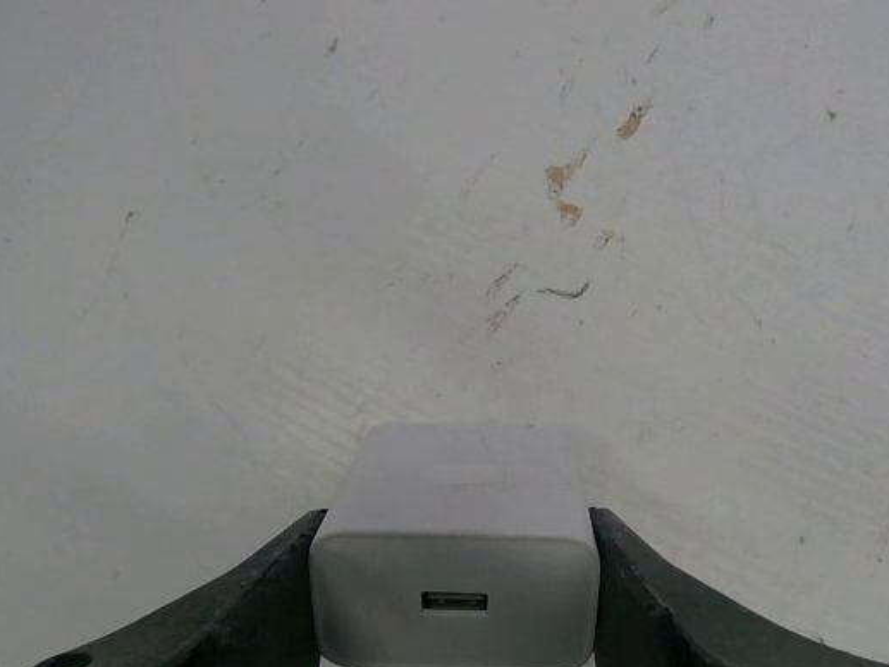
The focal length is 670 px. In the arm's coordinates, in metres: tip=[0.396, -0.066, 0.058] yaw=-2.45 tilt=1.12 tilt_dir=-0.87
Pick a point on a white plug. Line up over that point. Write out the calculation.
White plug: at (456, 557)
Going straight down, the gripper lands at: (462, 528)
Offset right in the picture ≈ 0.000 m
Offset up in the picture ≈ -0.008 m
Picture right, in the arm's axes = (cos(yaw), sin(yaw)) = (cos(-2.45), sin(-2.45)) = (-0.770, -0.638)
Picture up, in the arm's axes = (-sin(yaw), cos(yaw)) = (0.638, -0.770)
Move = offset right * picture right + offset up * picture up = 0.000 * (-0.770, -0.638) + (-0.008) * (0.638, -0.770) = (-0.005, 0.006) m
Goal = tip + move = (0.396, -0.066) + (-0.005, 0.006) = (0.391, -0.060) m
Distance to move = sqrt((-0.005)^2 + 0.006^2) = 0.008 m
Lined up before the move (within 0.02 m)? 0.008 < 0.02, so yes
